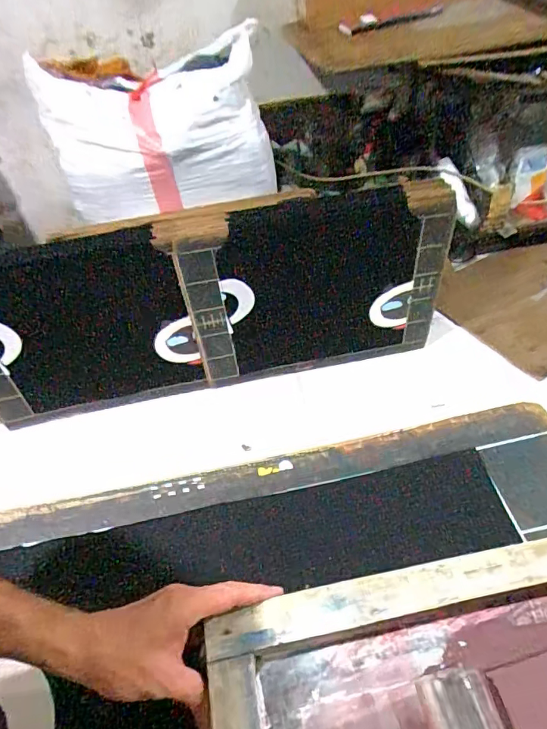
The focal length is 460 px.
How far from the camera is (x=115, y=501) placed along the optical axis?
0.54 m

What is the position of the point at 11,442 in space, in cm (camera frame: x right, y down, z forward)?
(-93.9, 27.8, 164.6)

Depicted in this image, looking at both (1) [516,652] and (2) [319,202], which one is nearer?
(1) [516,652]

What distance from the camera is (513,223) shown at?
6.155 feet

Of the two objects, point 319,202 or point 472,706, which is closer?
point 472,706

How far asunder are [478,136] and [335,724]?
1.83 meters

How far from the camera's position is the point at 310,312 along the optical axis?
1547 mm

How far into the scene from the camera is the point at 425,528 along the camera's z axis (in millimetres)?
508

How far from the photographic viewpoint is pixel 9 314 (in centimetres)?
137.9

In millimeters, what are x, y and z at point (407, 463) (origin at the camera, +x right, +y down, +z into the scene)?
(157, 116, 539)

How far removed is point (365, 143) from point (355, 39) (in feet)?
1.49

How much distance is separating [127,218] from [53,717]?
1.25 meters

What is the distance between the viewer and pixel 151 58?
1.73 metres

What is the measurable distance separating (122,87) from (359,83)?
0.73 meters

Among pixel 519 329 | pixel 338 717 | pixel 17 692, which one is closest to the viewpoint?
pixel 338 717

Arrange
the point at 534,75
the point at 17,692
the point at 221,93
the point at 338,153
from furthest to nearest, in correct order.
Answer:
the point at 338,153, the point at 534,75, the point at 221,93, the point at 17,692

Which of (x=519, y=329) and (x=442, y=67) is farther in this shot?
(x=519, y=329)

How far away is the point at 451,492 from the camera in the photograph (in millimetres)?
515

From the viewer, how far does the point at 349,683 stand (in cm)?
38.1

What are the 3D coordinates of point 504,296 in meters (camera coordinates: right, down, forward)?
(0.927, -0.271, 1.846)

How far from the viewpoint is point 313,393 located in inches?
71.09

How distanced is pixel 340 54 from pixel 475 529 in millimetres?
1555

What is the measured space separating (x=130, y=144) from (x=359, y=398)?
1190 millimetres
